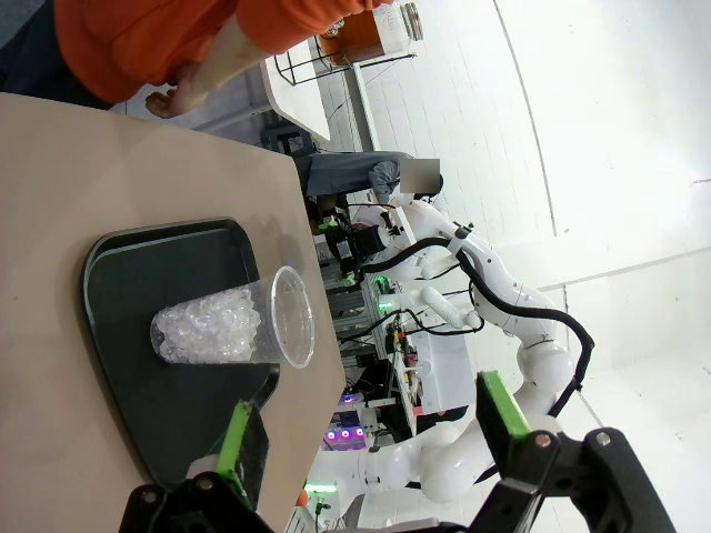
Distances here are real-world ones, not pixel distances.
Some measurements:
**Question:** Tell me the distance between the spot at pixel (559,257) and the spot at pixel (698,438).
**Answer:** 2.31 meters

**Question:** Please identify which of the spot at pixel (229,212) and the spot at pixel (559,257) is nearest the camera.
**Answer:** the spot at pixel (229,212)

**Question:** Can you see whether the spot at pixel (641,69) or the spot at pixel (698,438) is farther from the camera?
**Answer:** the spot at pixel (641,69)

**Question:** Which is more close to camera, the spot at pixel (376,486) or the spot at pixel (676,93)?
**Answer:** the spot at pixel (376,486)

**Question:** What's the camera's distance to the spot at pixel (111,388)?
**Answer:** 0.28 meters

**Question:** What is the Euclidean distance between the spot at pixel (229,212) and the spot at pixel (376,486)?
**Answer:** 0.69 meters

